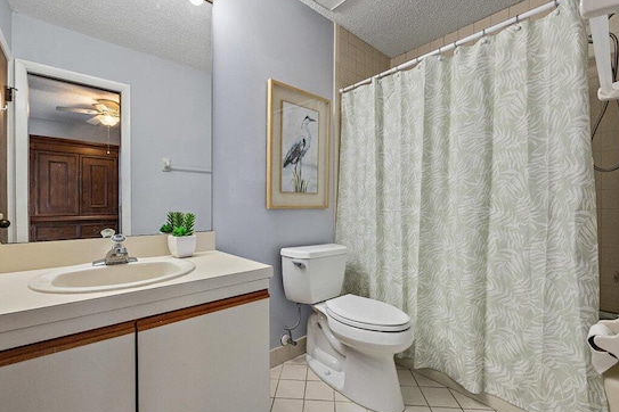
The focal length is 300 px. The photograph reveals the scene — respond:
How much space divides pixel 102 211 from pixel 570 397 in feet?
6.76

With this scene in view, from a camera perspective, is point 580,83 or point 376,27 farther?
point 376,27

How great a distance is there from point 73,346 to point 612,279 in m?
2.38

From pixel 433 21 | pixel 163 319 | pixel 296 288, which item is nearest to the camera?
pixel 163 319

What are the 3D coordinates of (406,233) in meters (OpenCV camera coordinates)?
(0.58, 0.17, 1.81)

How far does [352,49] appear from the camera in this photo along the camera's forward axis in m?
2.30

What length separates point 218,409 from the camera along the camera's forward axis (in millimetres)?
970

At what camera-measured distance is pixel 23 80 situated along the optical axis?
1056 millimetres

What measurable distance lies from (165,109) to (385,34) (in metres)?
1.73

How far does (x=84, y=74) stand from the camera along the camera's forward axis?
1.17m

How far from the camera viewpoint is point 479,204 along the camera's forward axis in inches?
58.9

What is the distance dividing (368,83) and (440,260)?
1296 mm

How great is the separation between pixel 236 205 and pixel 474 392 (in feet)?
5.08

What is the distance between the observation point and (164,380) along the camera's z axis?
0.86 m

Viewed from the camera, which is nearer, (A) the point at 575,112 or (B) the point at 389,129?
(A) the point at 575,112

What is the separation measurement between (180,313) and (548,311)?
1.46 meters

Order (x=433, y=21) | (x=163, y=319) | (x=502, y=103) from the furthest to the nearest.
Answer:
(x=433, y=21), (x=502, y=103), (x=163, y=319)

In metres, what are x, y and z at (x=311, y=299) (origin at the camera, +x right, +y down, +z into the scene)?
(0.01, 0.56, 1.73)

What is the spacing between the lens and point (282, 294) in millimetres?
1873

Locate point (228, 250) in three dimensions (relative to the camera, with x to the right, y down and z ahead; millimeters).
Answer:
(-451, 252, 1625)

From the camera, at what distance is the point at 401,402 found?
1.46m

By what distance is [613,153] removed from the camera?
1658mm

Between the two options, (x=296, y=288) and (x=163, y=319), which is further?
(x=296, y=288)
